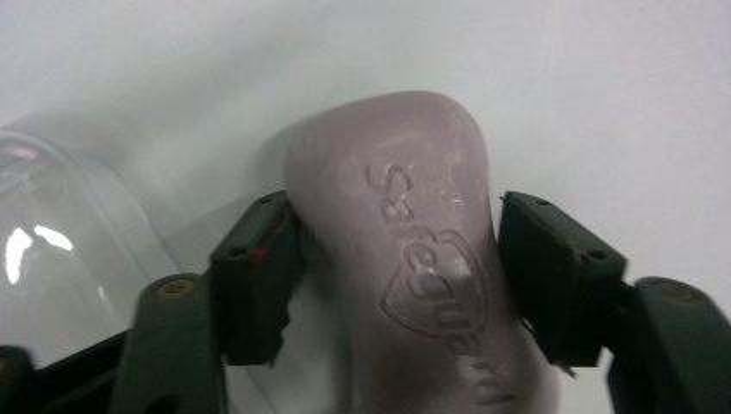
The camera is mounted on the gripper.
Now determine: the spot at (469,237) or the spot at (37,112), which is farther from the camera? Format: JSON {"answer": "spot at (37,112)"}
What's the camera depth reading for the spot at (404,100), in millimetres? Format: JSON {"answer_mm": 86}
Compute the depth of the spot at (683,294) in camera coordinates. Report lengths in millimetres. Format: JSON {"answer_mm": 61}
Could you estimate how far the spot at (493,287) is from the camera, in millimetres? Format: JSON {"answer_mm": 76}
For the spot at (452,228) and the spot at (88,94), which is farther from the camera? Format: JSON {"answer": "spot at (88,94)"}
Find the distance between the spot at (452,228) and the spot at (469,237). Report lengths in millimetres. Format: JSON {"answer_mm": 4}
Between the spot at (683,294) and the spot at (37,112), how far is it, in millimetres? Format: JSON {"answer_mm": 155}
